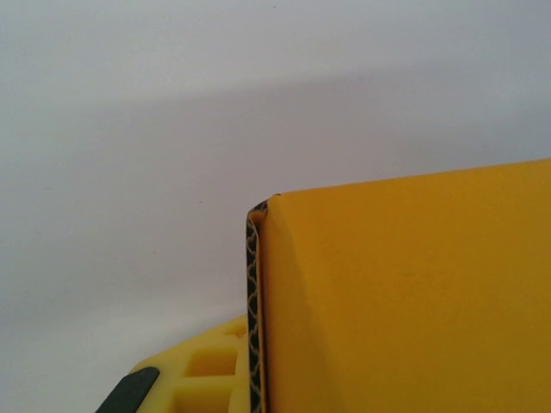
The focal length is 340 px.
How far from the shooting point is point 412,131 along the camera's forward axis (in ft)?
0.886

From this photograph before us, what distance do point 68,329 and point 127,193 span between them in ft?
0.286

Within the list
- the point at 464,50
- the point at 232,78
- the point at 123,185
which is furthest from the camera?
the point at 464,50

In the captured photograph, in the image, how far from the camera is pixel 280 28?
0.287 meters

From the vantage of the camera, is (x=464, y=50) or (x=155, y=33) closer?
(x=155, y=33)

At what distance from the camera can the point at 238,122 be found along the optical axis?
25.0 cm

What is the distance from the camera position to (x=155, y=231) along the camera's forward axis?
0.705ft

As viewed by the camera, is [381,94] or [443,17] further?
[443,17]

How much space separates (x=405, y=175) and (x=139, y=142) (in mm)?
195

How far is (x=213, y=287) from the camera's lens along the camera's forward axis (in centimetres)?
20.9

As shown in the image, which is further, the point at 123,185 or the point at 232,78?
the point at 232,78

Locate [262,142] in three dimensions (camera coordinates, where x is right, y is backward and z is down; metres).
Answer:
(-0.008, -0.247, -0.047)

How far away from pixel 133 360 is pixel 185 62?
213 millimetres

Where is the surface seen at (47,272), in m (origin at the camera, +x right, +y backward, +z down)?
(-0.133, -0.198, 0.039)

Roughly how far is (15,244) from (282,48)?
239mm

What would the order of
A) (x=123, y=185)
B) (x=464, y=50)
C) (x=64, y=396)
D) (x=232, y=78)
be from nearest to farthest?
1. (x=64, y=396)
2. (x=123, y=185)
3. (x=232, y=78)
4. (x=464, y=50)

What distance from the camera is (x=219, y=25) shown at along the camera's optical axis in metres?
0.279

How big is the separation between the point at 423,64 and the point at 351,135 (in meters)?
0.108

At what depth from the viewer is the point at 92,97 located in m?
0.241

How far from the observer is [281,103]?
0.261 metres

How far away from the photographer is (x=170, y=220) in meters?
0.219

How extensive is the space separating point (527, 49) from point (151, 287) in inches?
15.52

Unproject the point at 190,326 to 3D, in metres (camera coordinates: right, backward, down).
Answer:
(-0.048, -0.199, 0.071)
